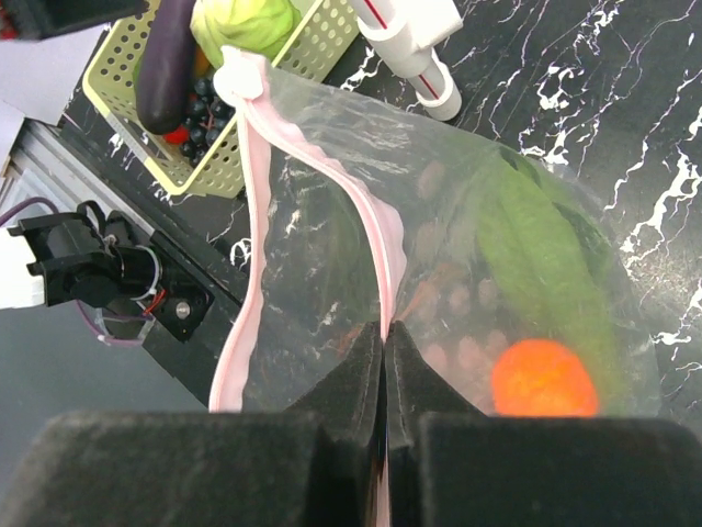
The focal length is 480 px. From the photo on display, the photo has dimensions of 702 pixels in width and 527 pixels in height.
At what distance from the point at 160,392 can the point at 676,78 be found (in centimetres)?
62.4

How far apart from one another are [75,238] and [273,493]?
0.529 m

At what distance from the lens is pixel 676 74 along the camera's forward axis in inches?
14.54

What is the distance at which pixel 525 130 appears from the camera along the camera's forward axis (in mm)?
420

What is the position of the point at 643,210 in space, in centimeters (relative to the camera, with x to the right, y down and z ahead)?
(24.3, -4.4, 37.4)

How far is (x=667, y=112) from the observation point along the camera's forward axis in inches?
14.60

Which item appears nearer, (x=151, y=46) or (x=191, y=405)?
(x=151, y=46)

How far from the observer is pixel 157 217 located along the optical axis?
2.013 ft

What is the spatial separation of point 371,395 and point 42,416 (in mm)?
751

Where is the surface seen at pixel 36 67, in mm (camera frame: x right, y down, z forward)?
(-432, -270, 692)

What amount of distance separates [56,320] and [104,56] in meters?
0.356

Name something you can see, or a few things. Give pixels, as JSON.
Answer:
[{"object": "pink zipper", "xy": [375, 226]}, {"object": "orange ball", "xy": [545, 379]}]

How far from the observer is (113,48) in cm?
55.1

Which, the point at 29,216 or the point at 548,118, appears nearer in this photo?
the point at 548,118

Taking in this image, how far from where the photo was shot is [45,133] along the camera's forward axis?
717mm

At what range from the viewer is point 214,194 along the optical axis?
0.573 metres

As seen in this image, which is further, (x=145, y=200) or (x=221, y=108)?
(x=145, y=200)

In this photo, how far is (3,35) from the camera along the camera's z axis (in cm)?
28.1
